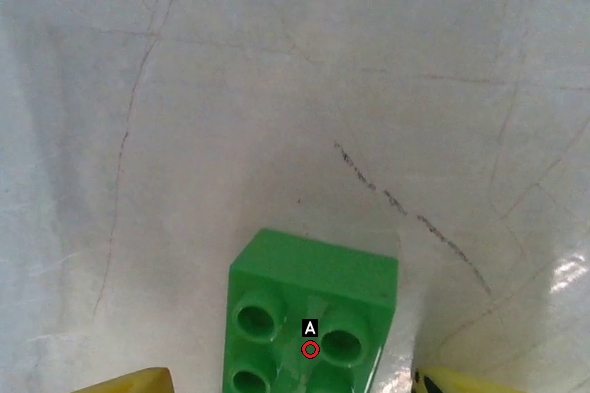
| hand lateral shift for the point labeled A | right by 0.3cm |
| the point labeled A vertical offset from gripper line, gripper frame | up by 2.0cm |
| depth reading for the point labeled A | 7.6cm |
